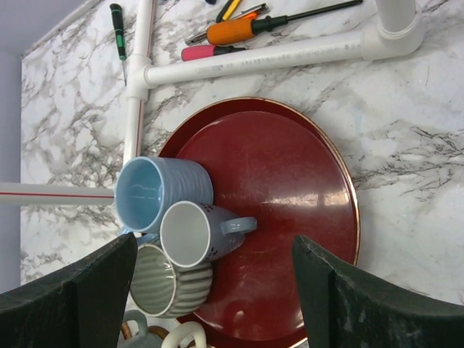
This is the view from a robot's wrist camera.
Input: Which side of the light blue cup at pixel (152, 184) is its far side from the gripper, right or left, as the camera sees it?
Output: left
Input: From the camera's view, does the light blue cup at pixel (152, 184) add to the count of things on the gripper's left side?
Output: yes
